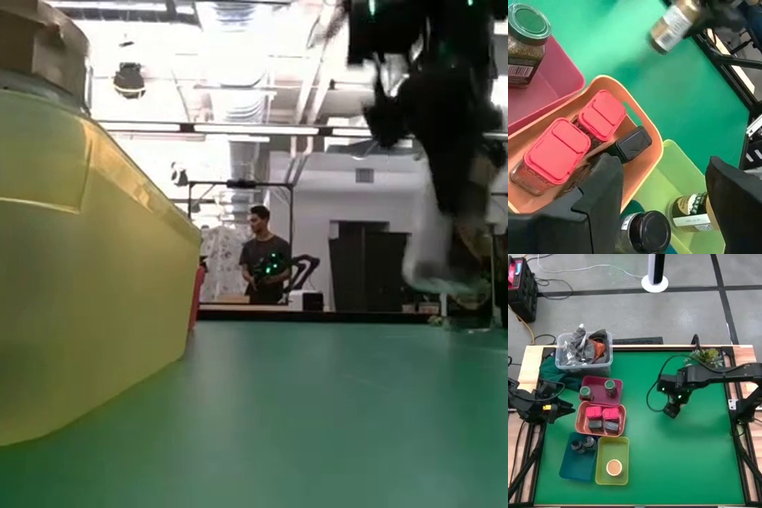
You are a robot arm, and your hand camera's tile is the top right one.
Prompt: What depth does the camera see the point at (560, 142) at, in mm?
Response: It's about 238 millimeters away.

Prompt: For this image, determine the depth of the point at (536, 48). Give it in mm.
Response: I'd estimate 257 millimeters.

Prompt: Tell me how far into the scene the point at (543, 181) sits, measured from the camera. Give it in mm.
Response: Its depth is about 231 millimeters.

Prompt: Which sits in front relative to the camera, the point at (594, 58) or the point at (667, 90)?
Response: Looks like the point at (594, 58).

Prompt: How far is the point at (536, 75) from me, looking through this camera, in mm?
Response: Roughly 344 millimeters from the viewpoint.

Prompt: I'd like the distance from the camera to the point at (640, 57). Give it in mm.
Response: I'd say 517 millimeters.

